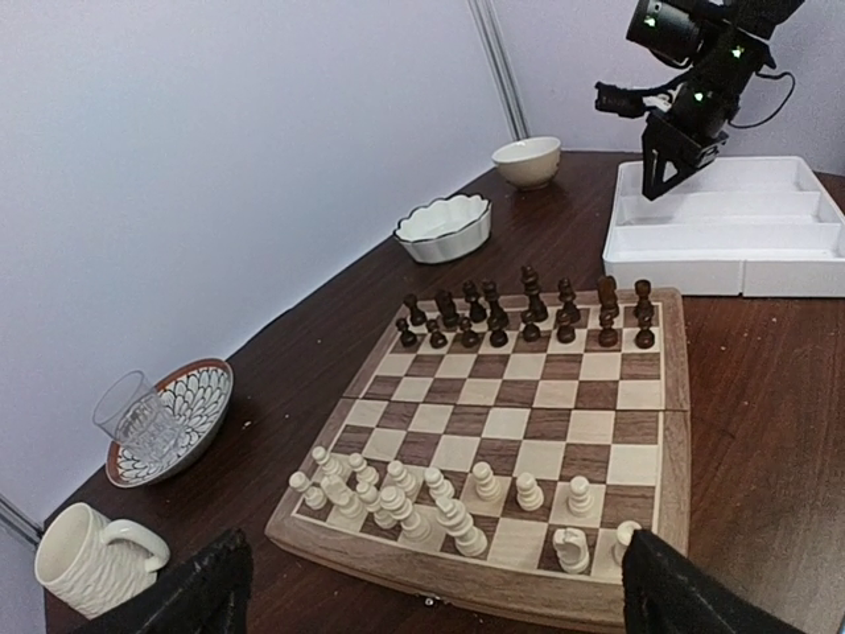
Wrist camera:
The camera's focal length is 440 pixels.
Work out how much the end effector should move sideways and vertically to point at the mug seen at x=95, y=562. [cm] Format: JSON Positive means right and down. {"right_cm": -28.1, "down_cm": 19.3}
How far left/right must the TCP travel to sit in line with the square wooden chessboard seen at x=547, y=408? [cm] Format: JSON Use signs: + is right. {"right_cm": 7.7}
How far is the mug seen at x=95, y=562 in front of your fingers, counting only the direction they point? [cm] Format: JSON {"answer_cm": 9.0}
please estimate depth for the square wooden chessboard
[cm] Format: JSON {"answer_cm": 30.7}
